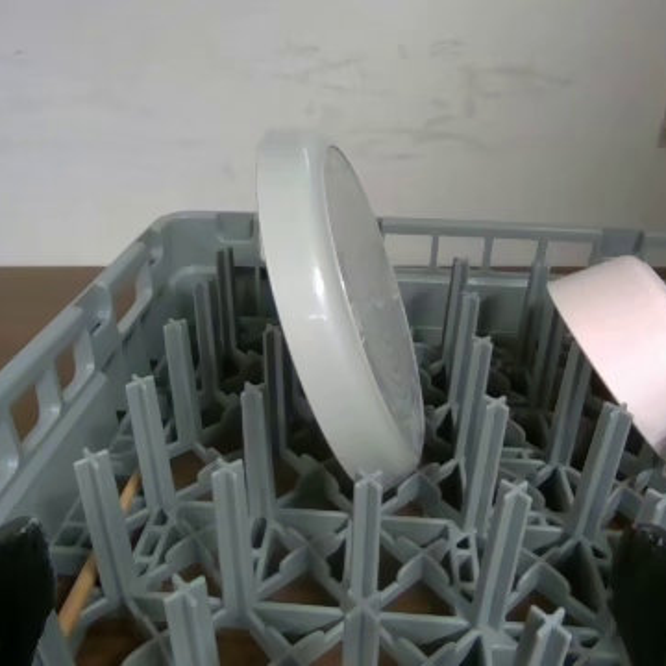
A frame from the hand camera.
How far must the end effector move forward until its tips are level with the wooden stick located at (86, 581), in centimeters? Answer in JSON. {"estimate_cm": 12.0}
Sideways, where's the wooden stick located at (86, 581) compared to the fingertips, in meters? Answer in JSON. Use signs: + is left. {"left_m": 0.109}
